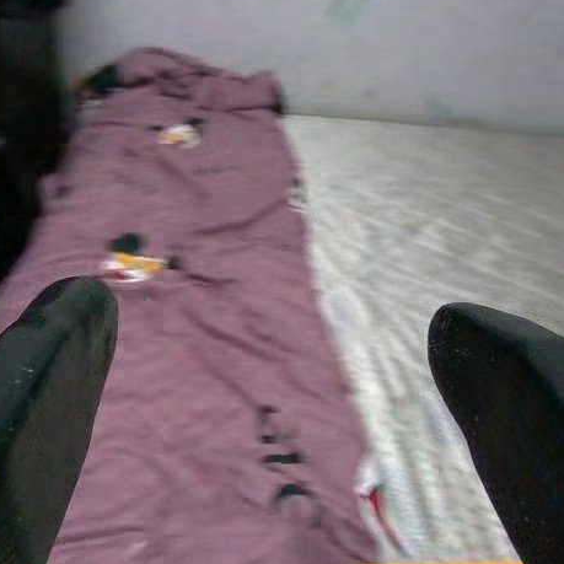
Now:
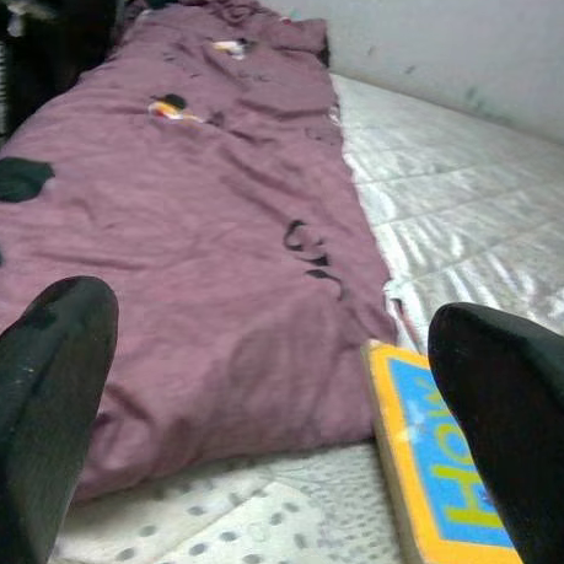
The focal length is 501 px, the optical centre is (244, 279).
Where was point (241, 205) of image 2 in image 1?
[210, 387]
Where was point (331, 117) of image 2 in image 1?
[291, 203]
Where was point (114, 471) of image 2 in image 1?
out of view
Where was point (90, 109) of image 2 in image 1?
hidden
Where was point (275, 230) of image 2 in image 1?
[246, 418]
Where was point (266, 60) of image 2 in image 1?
[218, 137]
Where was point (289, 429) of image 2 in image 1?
out of view
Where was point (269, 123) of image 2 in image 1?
[229, 245]
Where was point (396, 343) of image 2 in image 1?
[377, 556]
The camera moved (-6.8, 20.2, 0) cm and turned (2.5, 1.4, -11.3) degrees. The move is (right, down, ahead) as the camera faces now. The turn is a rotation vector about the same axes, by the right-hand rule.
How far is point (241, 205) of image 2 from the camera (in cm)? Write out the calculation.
In image 1: (210, 387)
Lens distortion: small
With the camera's turn undone = (210, 387) rotated by (-2.5, -1.4, 11.3) degrees = (174, 400)
Disparity in y = 400 - 205 = 195 px
Pixels from centre = 400 - 279 = 121 px
Depth = (focal length * move down - pixels from centre * move ahead) / disparity = (501 * 20.2 - 121 * 0) / 195 = (10120.2 - 0) / 195 = 10120.2 / 195 = 51.9 cm
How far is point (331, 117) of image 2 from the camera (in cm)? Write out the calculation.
In image 1: (291, 203)
Lens distortion: small
With the camera's turn undone = (291, 203) rotated by (-2.5, -1.4, 11.3) degrees = (290, 235)
Disparity in y = 235 - 117 = 118 px
Pixels from centre = 235 - 279 = -44 px
Depth = (focal length * move down - pixels from centre * move ahead) / disparity = (501 * 20.2 - (-44) * 0) / 118 = (10120.2 - 0) / 118 = 10120.2 / 118 = 85.8 cm
